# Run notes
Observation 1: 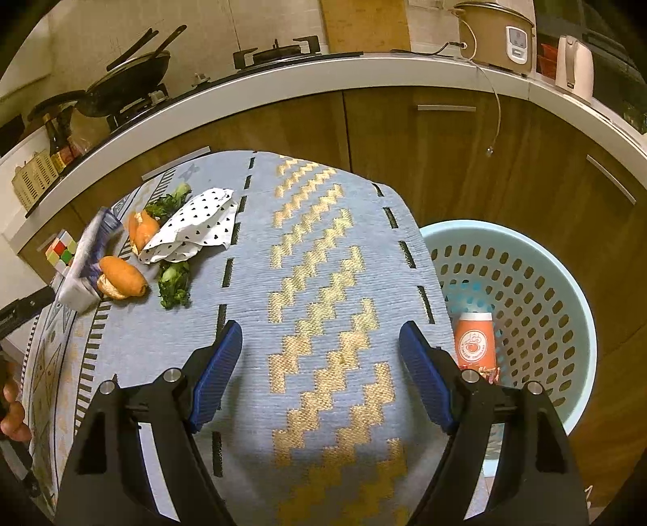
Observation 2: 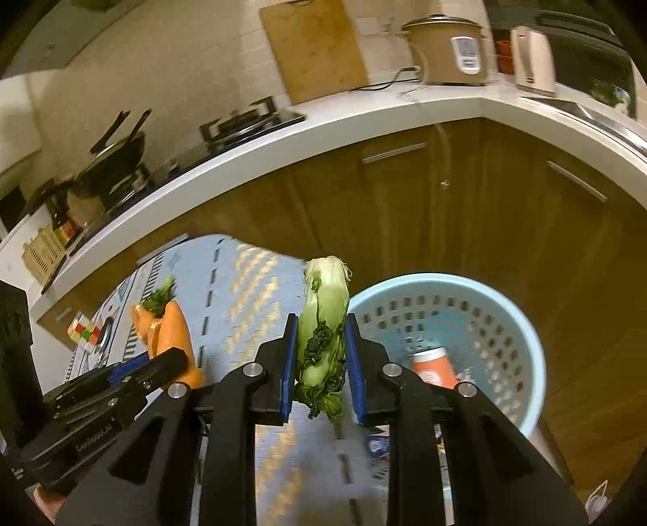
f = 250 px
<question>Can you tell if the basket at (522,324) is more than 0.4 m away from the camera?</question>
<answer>Nope.</answer>
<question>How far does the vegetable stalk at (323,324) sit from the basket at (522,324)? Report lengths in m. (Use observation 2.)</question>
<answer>The distance from the basket at (522,324) to the vegetable stalk at (323,324) is 0.248 m.</answer>
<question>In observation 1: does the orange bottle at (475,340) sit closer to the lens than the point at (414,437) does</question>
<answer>Nope.</answer>
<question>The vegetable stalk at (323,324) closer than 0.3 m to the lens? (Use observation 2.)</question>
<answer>Yep.</answer>
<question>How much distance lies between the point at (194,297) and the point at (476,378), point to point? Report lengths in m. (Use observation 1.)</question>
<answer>Measured in 3D, the distance from the point at (194,297) to the point at (476,378) is 0.173 m.</answer>
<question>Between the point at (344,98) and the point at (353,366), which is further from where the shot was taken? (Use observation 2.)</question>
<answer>Looking at the point at (353,366) and the point at (344,98), the one further back is the point at (344,98).</answer>
